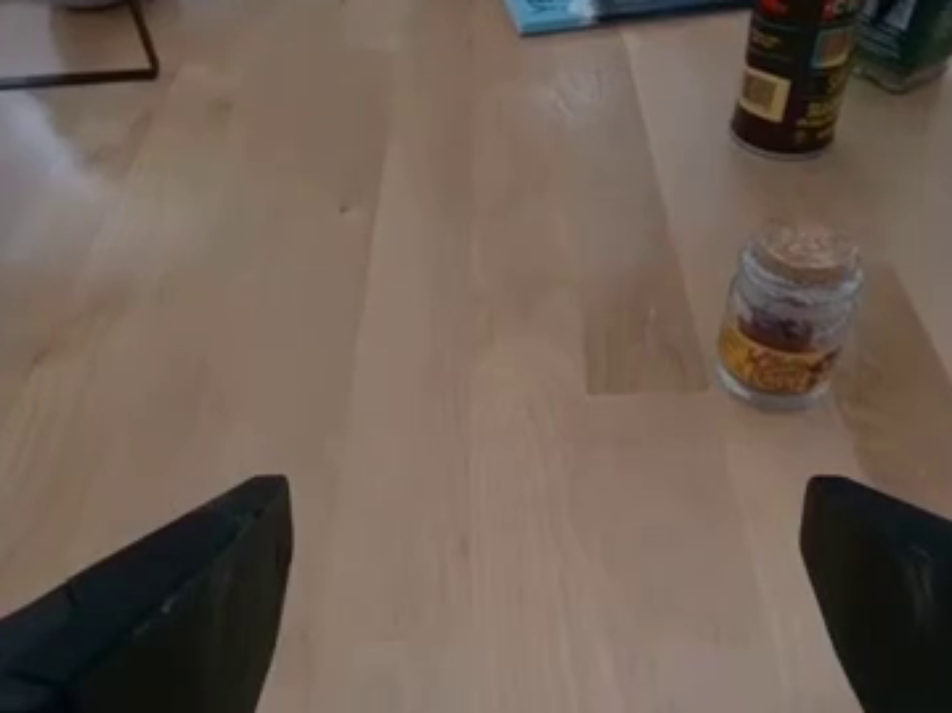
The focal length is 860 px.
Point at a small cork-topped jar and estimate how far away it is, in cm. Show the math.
Location: (794, 292)
Edges: (757, 404), (817, 223)
Apparent size = sqrt((817 - 757)^2 + (404 - 223)^2) = 191 px
Real size ≈ 6.2 cm
Depth = focal length * real size / apparent size = 860 * 6.2 / 191 = 27.9 cm
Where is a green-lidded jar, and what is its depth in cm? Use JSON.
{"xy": [905, 41], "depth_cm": 41.9}
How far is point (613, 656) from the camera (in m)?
0.23
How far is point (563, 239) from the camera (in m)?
0.36
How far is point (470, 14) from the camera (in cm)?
51.8
